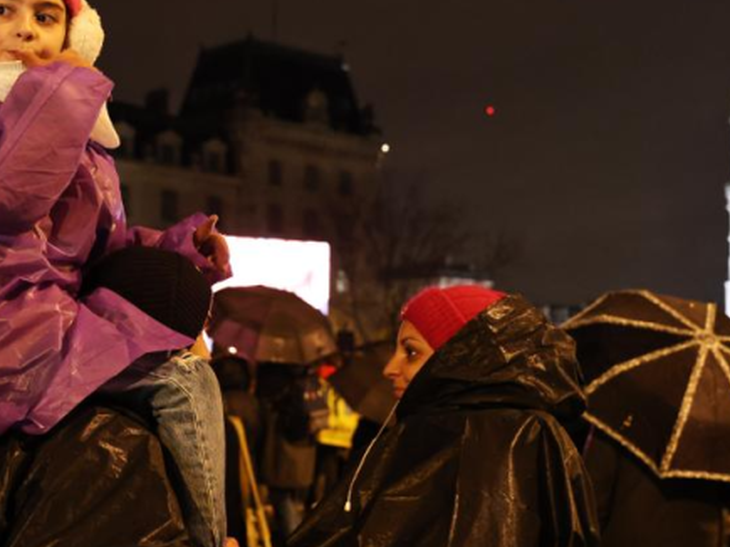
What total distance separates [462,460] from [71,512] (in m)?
1.14

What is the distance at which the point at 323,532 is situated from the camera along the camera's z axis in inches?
125

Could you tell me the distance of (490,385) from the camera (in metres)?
3.29

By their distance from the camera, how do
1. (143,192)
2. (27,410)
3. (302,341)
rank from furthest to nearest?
(143,192)
(302,341)
(27,410)

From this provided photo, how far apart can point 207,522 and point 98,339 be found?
1.49 feet

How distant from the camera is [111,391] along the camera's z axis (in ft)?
8.06

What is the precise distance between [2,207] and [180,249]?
0.60 m

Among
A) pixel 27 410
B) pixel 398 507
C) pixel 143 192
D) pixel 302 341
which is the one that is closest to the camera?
pixel 27 410

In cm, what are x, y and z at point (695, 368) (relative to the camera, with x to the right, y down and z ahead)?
(158, 45, 576)

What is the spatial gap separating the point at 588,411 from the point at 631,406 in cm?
23

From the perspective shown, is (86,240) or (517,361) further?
(517,361)

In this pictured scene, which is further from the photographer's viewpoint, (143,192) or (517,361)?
(143,192)

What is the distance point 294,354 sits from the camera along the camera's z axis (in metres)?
9.64

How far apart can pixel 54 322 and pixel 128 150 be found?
51863 millimetres

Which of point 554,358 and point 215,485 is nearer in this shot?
point 215,485

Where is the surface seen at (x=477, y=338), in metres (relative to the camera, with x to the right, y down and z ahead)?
(0.31, 0.18, 3.37)

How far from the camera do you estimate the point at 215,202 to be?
55.5 meters

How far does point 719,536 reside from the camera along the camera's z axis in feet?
19.8

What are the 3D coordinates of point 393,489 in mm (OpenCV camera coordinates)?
(74, 558, 3115)

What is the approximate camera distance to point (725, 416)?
18.6 ft

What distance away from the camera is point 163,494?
7.85 ft

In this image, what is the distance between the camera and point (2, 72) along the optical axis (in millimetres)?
2530

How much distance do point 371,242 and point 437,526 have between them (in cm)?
4748
